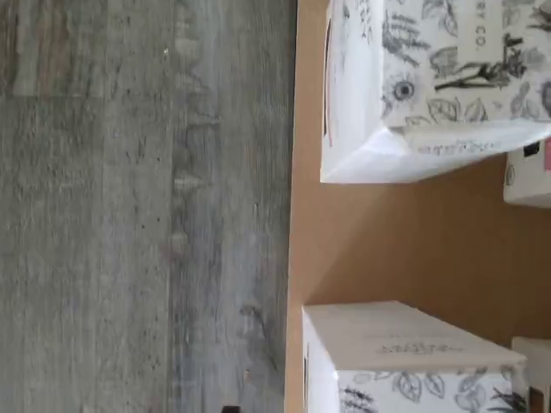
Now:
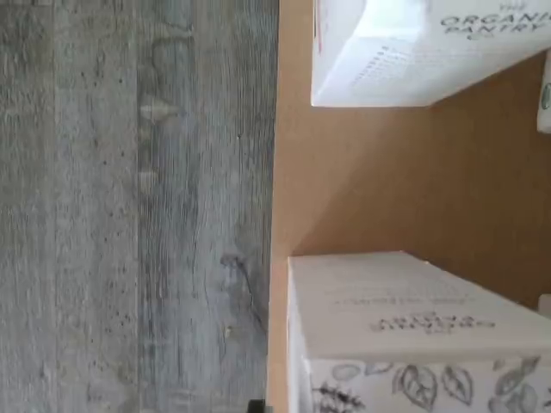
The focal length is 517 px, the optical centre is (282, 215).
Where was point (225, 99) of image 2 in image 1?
[245, 173]
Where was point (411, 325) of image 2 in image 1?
[405, 350]
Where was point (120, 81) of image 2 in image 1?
[158, 159]
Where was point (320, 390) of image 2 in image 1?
[345, 390]
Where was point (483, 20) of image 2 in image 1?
[446, 147]
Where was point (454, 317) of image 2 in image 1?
[434, 345]
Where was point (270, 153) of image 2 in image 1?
[283, 218]
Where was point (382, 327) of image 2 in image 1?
[384, 351]
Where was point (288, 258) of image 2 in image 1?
[302, 307]
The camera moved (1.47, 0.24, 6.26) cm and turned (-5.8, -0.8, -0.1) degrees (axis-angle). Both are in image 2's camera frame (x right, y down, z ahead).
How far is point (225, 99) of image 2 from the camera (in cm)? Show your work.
Match in image 1: (245, 173)
Lens distortion: small
Without the rotation = (245, 173) rotated by (5.8, 0.8, 0.1) degrees = (252, 120)
Shift in x = 252 - 225 = 27 px
Pixels from centre = 252 - 282 = -30 px
Depth = (focal length × move right - pixels from centre × move ahead) / shift = (517 × 1.47 - (-30) × 6.26) / 27 = (759.99 - (-187.8)) / 27 = 947.79 / 27 = 35.1 cm
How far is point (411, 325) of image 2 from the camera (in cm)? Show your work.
Match in image 1: (405, 350)
Lens distortion: small
Without the rotation = (405, 350) rotated by (5.8, 0.8, 0.1) degrees = (410, 296)
Shift in y = 296 - 325 = -29 px
Pixels from centre = 296 - 215 = 81 px
Depth = (focal length × move down - pixels from centre × move ahead) / shift = (517 × 0.24 - 81 × 6.26) / (-29) = (124.08 - 507.06) / (-29) = -382.98 / (-29) = 13.2 cm
